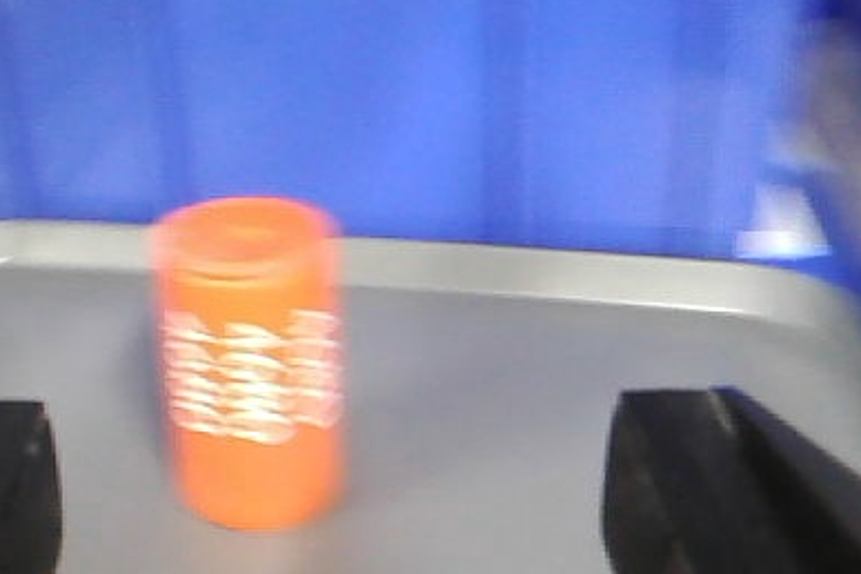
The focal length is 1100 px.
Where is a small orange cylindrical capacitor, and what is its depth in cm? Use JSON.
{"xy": [250, 363], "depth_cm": 28.9}
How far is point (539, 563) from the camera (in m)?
0.30
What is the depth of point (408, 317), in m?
0.41
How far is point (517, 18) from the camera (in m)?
0.40
